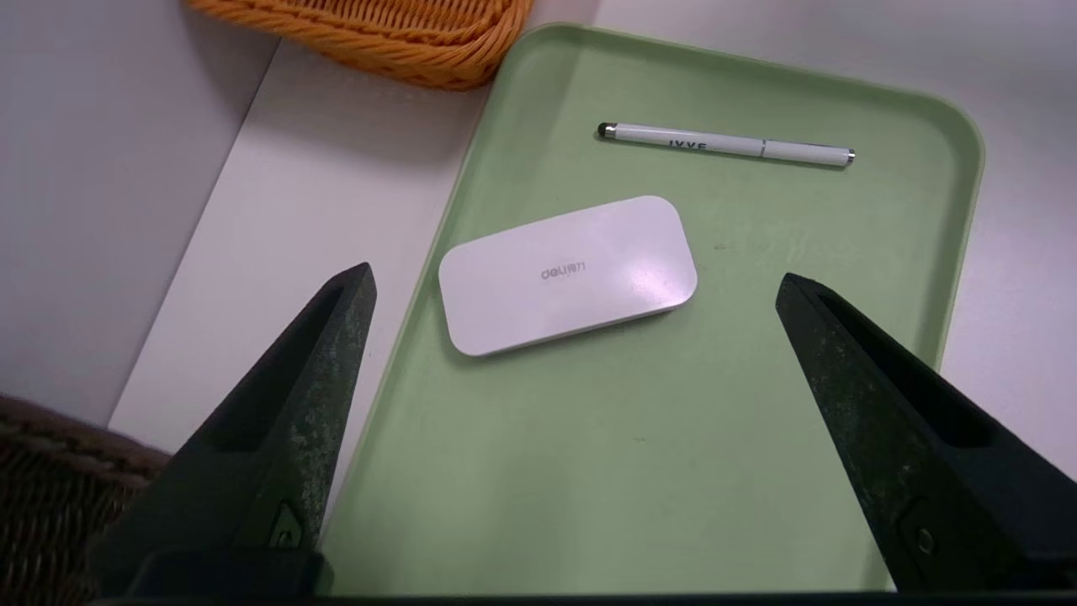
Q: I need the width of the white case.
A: The white case is roughly 6cm across.
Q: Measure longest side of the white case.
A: The object referred to as the white case is roughly 13cm long.
